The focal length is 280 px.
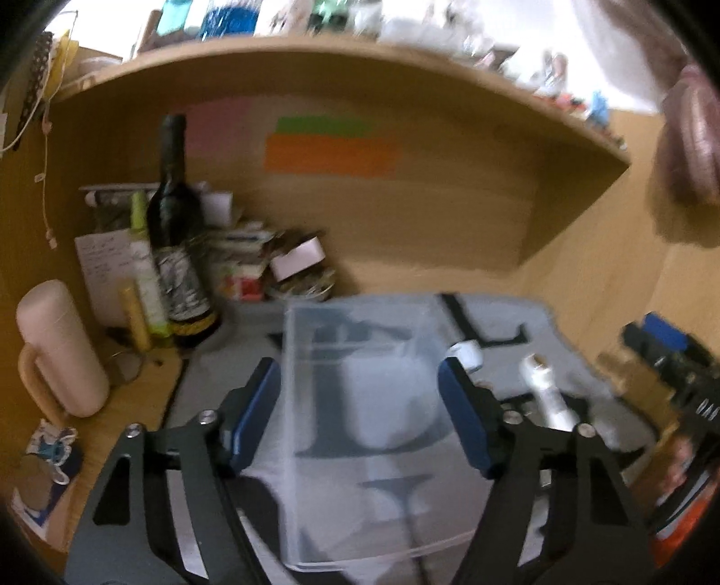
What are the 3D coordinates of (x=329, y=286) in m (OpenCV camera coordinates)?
(-0.046, -0.007, 0.415)

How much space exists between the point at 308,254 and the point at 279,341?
0.130m

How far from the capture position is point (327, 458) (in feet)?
0.714

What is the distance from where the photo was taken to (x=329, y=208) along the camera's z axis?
43.2 cm

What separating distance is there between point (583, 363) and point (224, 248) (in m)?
0.575

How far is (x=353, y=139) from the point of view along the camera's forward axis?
38.1 centimetres

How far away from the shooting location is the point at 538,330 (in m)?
0.427

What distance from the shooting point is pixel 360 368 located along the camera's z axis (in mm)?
326

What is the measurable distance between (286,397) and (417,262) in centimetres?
37.5

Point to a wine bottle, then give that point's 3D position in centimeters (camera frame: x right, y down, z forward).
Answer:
(178,243), at (-18.3, -4.8, 23.2)

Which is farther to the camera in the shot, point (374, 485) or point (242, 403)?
point (374, 485)

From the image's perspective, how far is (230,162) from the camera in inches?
14.34

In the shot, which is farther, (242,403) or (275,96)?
(275,96)

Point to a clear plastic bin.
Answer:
[360,405]

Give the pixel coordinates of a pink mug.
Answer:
[59,351]

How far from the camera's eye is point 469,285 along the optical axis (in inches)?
21.59

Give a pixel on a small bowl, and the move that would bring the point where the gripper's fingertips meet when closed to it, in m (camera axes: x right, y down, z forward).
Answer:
(306, 288), offset (-0.076, -0.038, 0.261)

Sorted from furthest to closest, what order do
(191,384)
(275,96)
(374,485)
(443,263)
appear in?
1. (443,263)
2. (275,96)
3. (191,384)
4. (374,485)

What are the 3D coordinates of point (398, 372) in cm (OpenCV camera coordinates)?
(4.7, 10.0, 32.7)

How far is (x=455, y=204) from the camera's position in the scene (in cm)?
46.0

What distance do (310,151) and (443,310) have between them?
33.7cm
